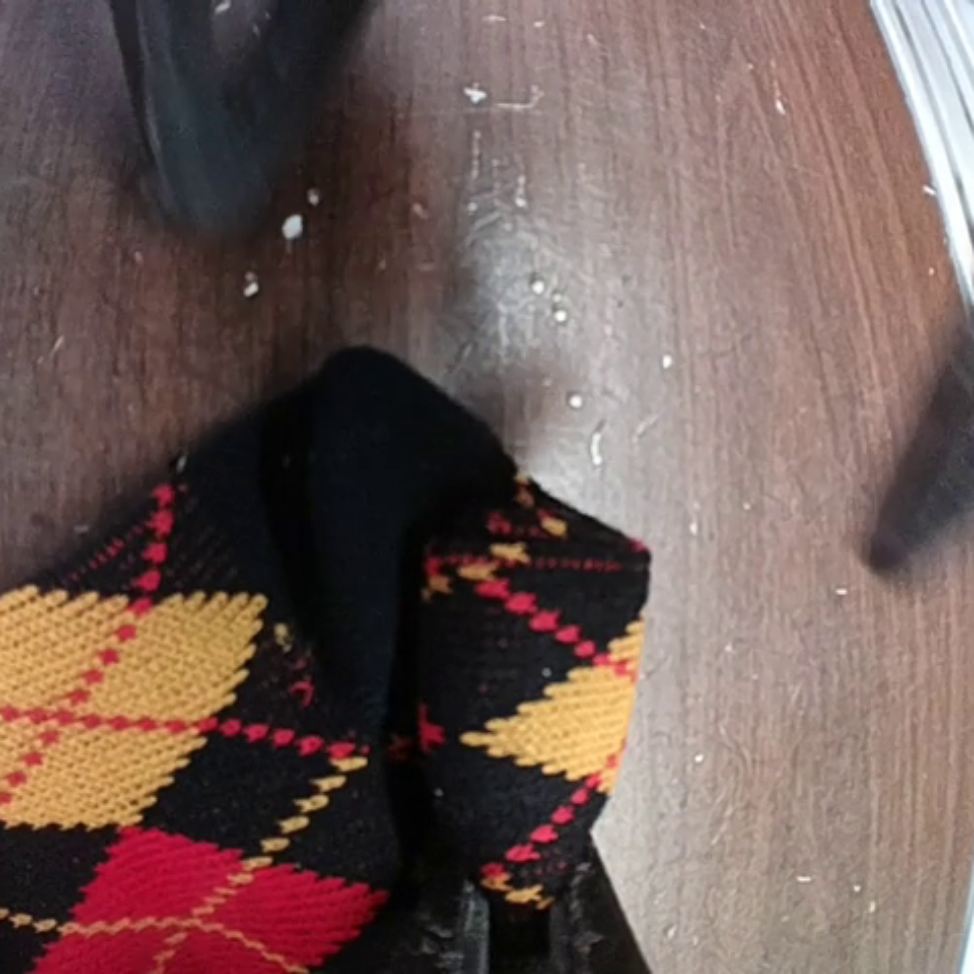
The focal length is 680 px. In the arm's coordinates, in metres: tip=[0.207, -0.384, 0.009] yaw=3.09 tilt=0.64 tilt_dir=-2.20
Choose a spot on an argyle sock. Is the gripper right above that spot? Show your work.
Argyle sock: at (337, 670)
Going straight down, the gripper lands at: (499, 844)
Gap right in the picture ≈ -0.027 m
Gap up in the picture ≈ 0.031 m
Picture right, in the arm's axes = (cos(yaw), sin(yaw)) = (cos(3.09), sin(3.09)) = (-0.999, 0.052)
Picture up, in the arm's axes = (-sin(yaw), cos(yaw)) = (-0.052, -0.999)
Move = gap right * picture right + gap up * picture up = -0.027 * (-0.999, 0.052) + 0.031 * (-0.052, -0.999) = (0.025, -0.032) m
Goal = tip + move = (0.207, -0.384) + (0.025, -0.032) = (0.232, -0.416) m
Length of the move = sqrt(0.025^2 + (-0.032)^2) = 0.041 m
Lined up (within 0.02 m)? 0.041 >= 0.02, so no
